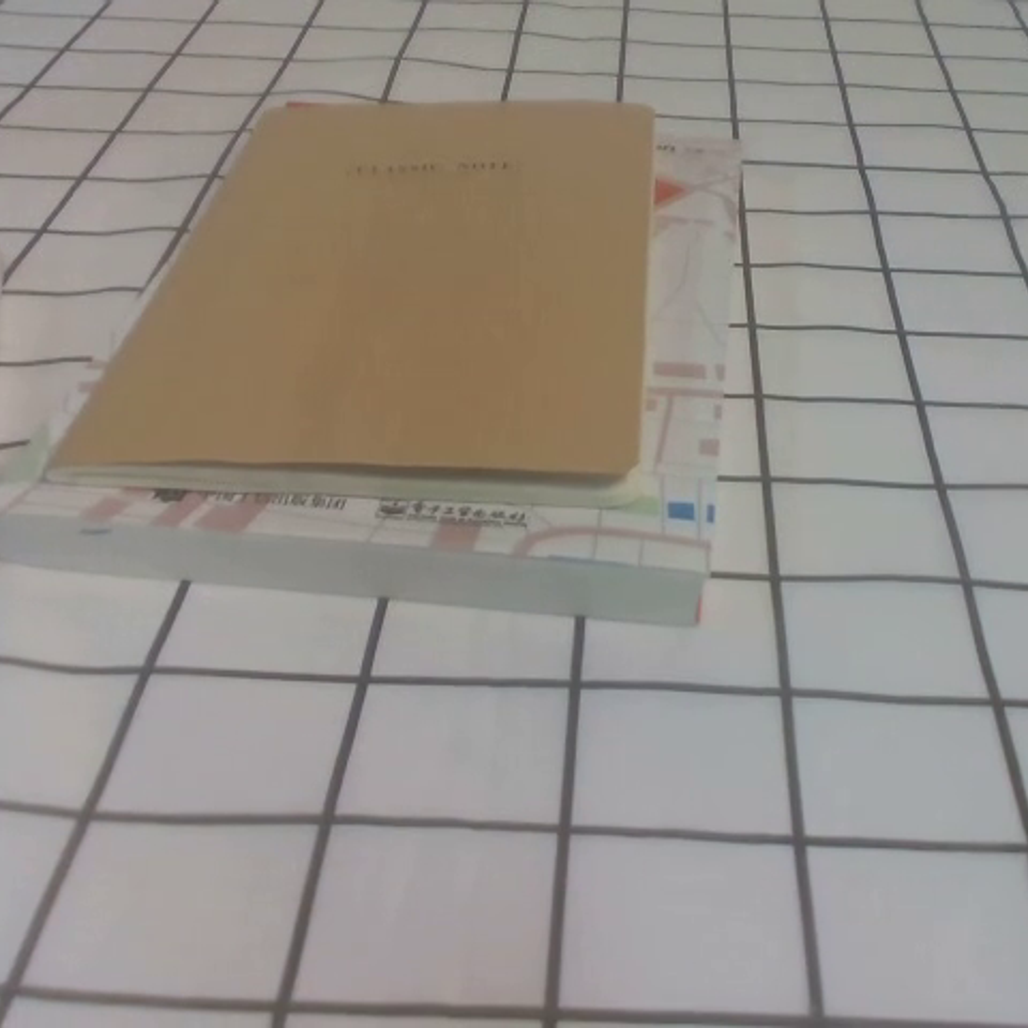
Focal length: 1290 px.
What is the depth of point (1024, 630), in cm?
31.0
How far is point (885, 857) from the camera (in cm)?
25.9
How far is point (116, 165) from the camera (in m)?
0.479
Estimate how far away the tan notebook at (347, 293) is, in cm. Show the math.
Actual size: about 13.8 cm
Edges: (162, 286), (646, 305)
Apparent size = sqrt((646 - 162)^2 + (305 - 286)^2) = 484 px
Depth = focal length * actual size / apparent size = 1290 * 13.8 / 484 = 36.8 cm
